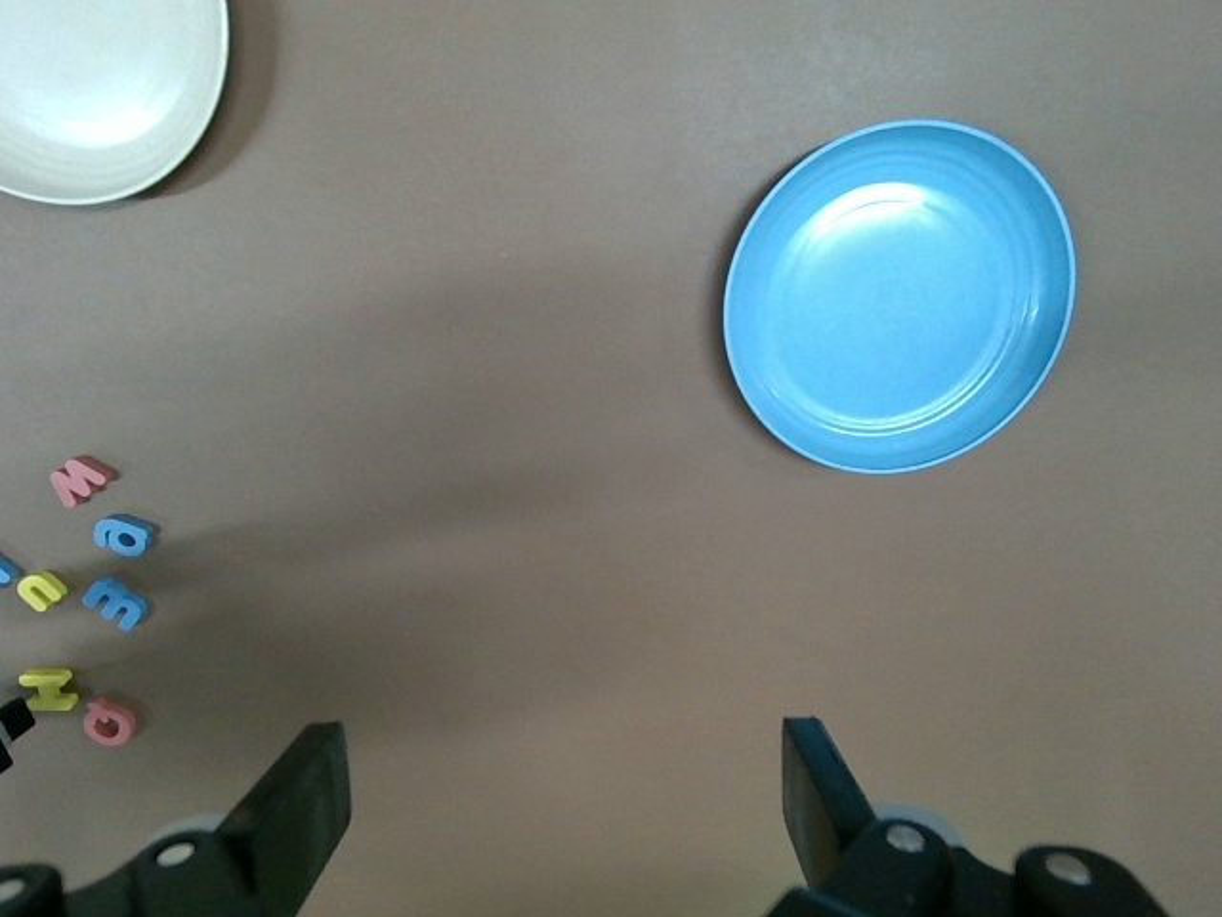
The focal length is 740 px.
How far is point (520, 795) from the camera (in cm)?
55.7
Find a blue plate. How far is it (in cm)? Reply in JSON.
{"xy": [902, 281], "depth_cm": 43.1}
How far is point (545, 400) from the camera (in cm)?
45.8
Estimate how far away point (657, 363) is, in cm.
45.0
